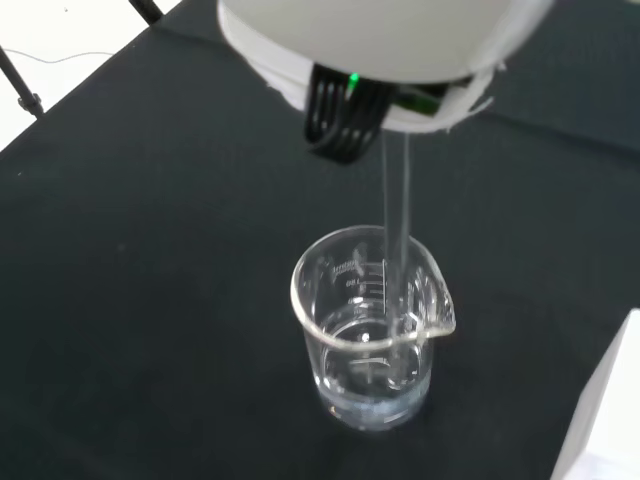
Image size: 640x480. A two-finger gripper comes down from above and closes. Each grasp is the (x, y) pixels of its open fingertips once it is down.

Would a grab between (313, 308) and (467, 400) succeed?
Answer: No

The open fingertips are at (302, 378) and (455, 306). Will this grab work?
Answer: Yes

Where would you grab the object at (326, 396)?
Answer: [[278, 321], [467, 314]]

